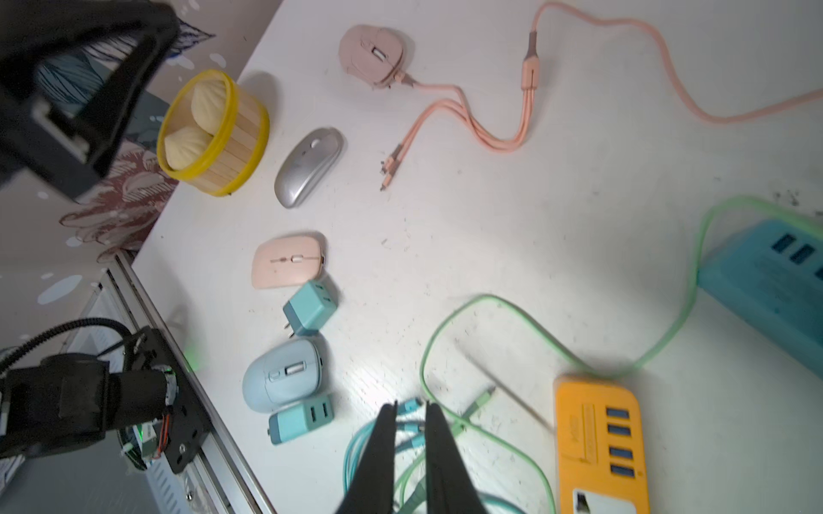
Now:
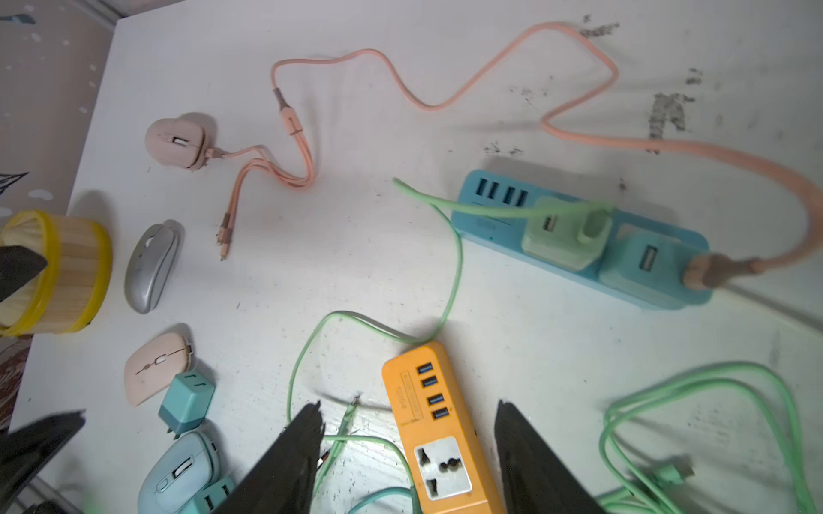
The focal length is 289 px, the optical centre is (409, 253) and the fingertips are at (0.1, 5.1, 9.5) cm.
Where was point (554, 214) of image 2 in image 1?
out of view
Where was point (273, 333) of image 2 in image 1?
[414, 285]
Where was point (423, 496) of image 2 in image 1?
out of view
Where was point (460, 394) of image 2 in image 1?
[646, 460]
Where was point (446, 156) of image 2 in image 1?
[710, 184]
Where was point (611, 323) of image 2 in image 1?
out of view
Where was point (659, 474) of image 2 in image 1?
out of view
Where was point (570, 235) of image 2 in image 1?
out of view
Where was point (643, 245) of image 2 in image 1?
out of view
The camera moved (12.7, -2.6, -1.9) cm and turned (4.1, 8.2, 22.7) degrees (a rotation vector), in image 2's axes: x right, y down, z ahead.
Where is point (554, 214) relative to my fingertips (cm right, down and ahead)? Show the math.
Same point in image 1: out of view, so can't triangulate
Depth by eye ≈ 16.4 cm
Right of the camera = (x - centre x) · depth / focal length = (554 - 409) · 16.4 / 289 = 8.2 cm
Down from the camera = (y - centre y) · depth / focal length = (214 - 253) · 16.4 / 289 = -2.2 cm
Offset = (right, down, depth) - fingertips = (8.2, -2.2, 16.4) - (0.1, 5.1, 9.5) = (8.1, -7.3, 6.9) cm
Is that point where the fingertips would close? no
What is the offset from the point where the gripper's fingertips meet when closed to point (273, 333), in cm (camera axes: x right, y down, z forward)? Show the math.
Same point in image 1: (414, 285)
Lens distortion: small
Without the rotation = (414, 285) rotated by (-4.1, -8.2, -22.7) degrees = (390, 309)
Shift in x = 390 - 273 = 117 px
Pixels from centre = 390 - 409 = -19 px
Depth = (focal length · move right - pixels from centre · move ahead) / shift = (289 · 12.7 - (-19) · (-1.9)) / 117 = (3670.3 - 36.1) / 117 = 3634.2 / 117 = 31.1 cm
Right of the camera ≈ -14.6 cm
Down from the camera ≈ 8.0 cm
Offset = (right, down, depth) - fingertips = (-14.6, 8.0, 31.1) - (0.1, 5.1, 9.5) = (-14.7, 2.9, 21.6) cm
Is that point where the fingertips would close? no
